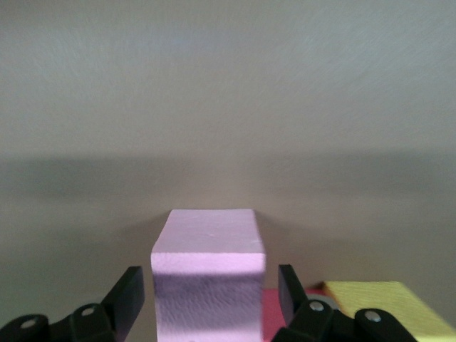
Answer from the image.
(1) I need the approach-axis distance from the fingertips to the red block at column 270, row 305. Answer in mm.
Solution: It's 33 mm.
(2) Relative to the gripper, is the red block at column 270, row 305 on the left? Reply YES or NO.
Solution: NO
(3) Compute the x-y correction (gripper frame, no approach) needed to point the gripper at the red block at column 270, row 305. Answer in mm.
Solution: Shift 41 mm right and 43 mm down.
